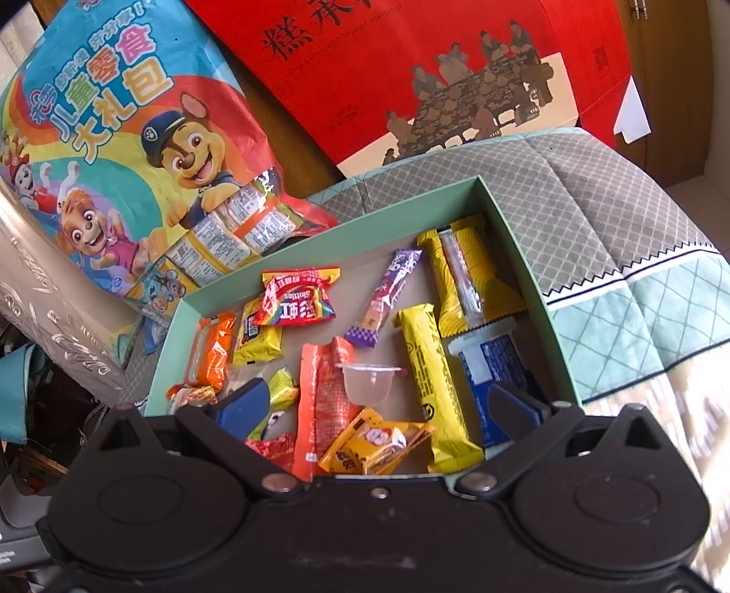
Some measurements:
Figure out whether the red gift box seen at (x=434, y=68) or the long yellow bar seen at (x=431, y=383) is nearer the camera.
The long yellow bar
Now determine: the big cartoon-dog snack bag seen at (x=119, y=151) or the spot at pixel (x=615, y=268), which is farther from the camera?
The big cartoon-dog snack bag seen at (x=119, y=151)
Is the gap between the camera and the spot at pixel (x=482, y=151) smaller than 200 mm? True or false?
False
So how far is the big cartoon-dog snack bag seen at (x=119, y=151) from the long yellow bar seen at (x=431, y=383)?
Approx. 445 mm
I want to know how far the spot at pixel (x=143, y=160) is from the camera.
Approx. 328 mm
